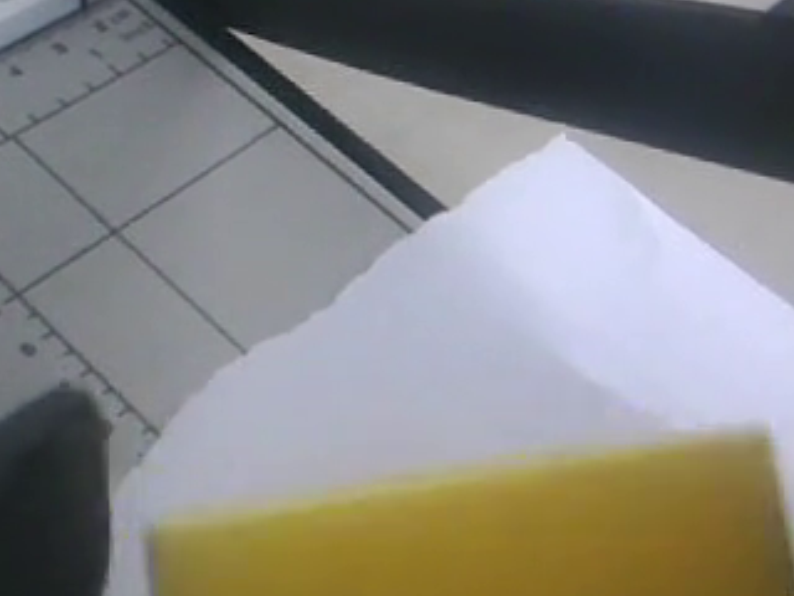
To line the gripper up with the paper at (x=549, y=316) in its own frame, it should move 1.6 cm to the right and 2.5 cm down.
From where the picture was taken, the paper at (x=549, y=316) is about 21.7 cm away.
